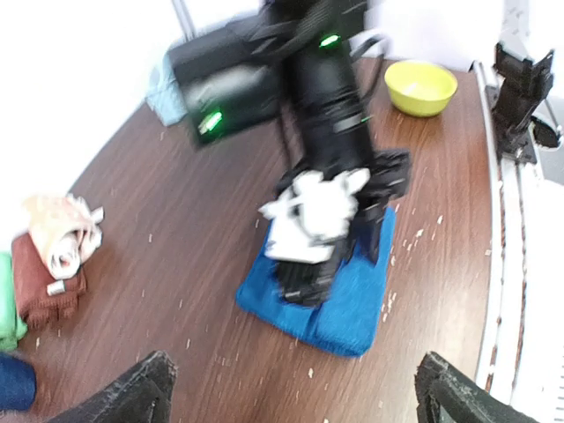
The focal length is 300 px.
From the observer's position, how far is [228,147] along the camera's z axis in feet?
1.461

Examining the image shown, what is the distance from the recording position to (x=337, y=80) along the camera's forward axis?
17.3 cm

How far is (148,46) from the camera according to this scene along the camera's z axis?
1.956 feet

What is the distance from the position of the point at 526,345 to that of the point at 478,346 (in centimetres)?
5.8

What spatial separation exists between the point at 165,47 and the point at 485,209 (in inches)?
31.22

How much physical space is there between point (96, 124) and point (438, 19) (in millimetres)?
758

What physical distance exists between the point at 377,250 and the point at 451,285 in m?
0.103

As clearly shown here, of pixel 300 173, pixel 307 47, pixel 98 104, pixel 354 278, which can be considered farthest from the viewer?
pixel 98 104

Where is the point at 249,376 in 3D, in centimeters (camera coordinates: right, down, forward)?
(-3.8, 15.0, 25.7)

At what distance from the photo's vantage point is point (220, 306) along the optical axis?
30.3 centimetres

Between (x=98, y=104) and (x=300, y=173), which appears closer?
(x=300, y=173)

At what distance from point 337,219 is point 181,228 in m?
0.260

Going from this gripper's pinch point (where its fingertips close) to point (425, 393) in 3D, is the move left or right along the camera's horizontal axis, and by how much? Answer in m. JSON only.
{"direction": "right", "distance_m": 0.045}

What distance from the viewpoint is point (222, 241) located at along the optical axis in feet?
1.148

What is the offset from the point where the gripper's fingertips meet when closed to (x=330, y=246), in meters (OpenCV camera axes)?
(0.022, -0.038, 0.073)

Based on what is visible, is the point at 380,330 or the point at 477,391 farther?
the point at 380,330

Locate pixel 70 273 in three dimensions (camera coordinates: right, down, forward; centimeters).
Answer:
(-30.1, 7.3, 32.7)

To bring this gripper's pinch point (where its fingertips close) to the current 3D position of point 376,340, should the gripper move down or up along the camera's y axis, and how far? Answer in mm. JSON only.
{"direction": "down", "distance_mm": 60}

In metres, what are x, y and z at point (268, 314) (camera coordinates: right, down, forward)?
(-0.021, 0.090, 0.275)

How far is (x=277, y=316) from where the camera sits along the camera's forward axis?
0.890 feet

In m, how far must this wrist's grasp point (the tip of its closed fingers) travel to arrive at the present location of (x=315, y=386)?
0.180

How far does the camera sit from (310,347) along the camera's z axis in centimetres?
26.4

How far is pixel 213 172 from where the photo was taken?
1.379ft

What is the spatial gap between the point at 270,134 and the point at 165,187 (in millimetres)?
180

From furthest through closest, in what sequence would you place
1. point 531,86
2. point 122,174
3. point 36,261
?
point 122,174 > point 36,261 > point 531,86

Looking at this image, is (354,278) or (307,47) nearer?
(307,47)

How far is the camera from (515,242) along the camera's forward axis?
277 mm
